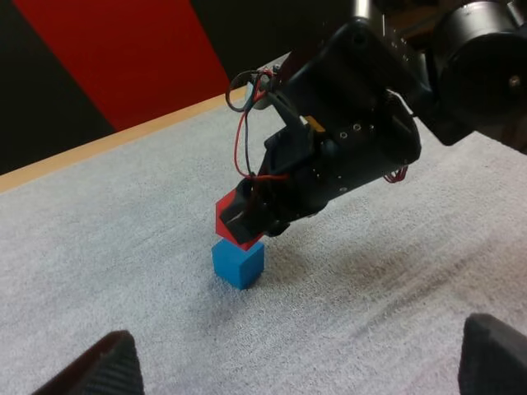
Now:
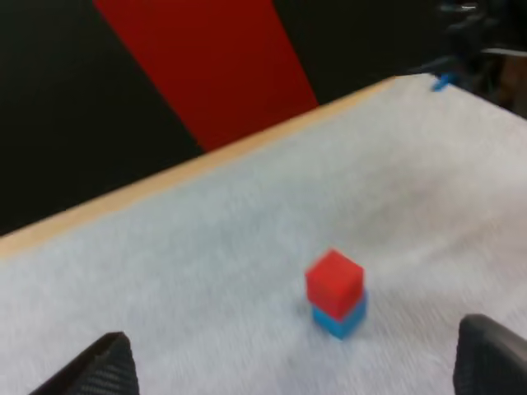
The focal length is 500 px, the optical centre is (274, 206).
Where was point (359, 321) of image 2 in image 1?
[256, 271]
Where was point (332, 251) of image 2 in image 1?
hidden
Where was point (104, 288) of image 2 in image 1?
[9, 255]
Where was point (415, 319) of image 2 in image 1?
[305, 268]
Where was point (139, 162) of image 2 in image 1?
[50, 149]
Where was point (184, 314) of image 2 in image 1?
[90, 275]
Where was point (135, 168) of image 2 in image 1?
[45, 155]
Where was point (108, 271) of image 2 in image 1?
[13, 239]
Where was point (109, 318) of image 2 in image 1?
[14, 281]
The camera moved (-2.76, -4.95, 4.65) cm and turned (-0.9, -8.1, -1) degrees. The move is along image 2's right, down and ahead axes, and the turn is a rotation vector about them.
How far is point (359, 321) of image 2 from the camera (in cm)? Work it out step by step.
Same point in image 1: (256, 271)
Lens distortion: small
Without the rotation = (256, 271) rotated by (0.9, 8.1, 1) degrees = (326, 264)
Shift in y = 264 - 321 = -57 px
Pixels from centre = 264 - 206 = 58 px
Depth = (focal length * move down - pixels from centre * move ahead) / shift = (500 * (-4.95) - 58 * 4.65) / (-57) = (-2475 - 269.7) / (-57) = -2744.7 / (-57) = 48.2 cm
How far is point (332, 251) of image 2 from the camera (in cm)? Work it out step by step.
Same point in image 1: hidden, so can't triangulate
Depth ≈ 46.3 cm
